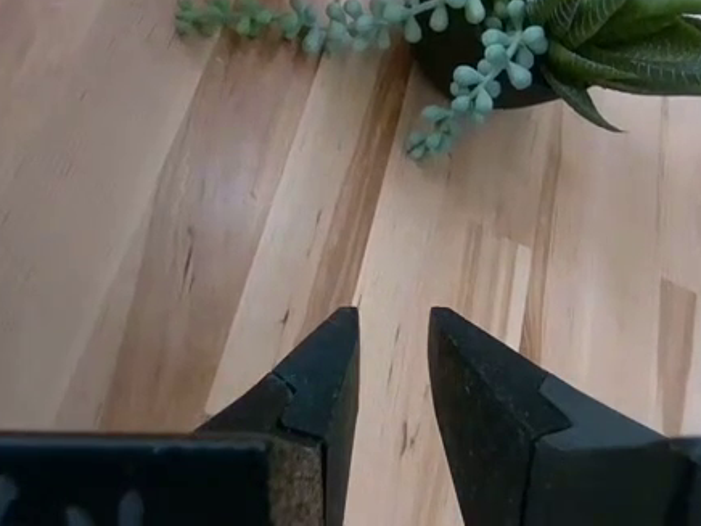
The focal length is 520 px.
The horizontal offset in the image from the tool tip to the dark pot at x=450, y=49 is 0.032 metres to the right.
The approach-axis offset between the TCP and the small plant at x=608, y=20 is 0.103 metres.
For the arm to point straight at the dark pot at x=450, y=49, its up/down shift in the gripper's own frame is 0.057 metres up.
The up/down move of the end effector in its own frame that lines it up with the small plant at x=608, y=20 is 0.067 metres up.
